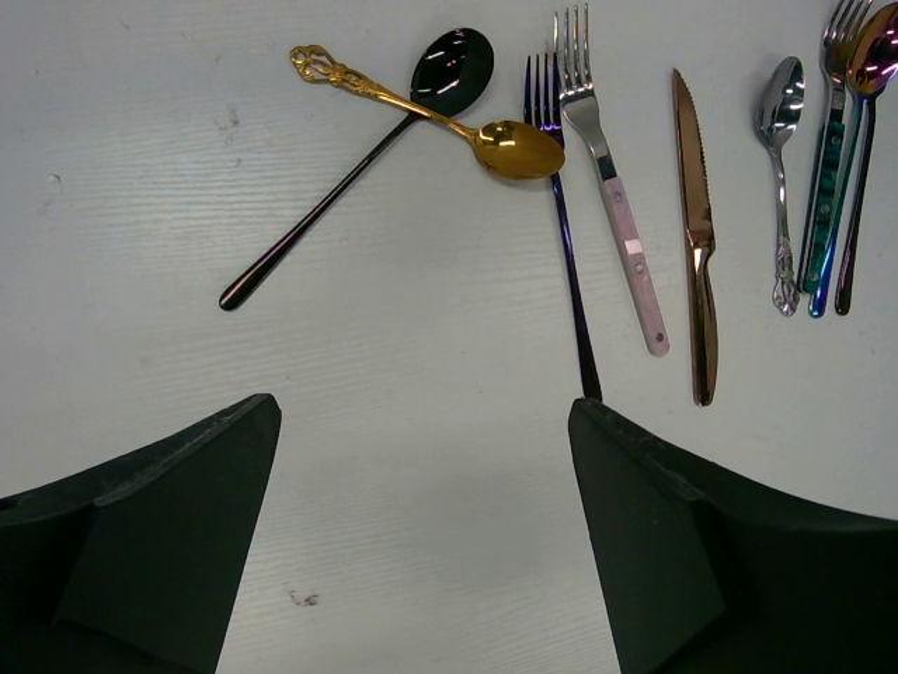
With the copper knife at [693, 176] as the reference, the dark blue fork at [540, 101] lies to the left in the picture.
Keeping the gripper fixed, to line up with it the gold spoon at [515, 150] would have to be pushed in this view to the left.
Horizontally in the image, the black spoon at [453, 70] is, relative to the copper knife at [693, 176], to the left.
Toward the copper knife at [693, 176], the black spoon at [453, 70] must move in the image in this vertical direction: down.
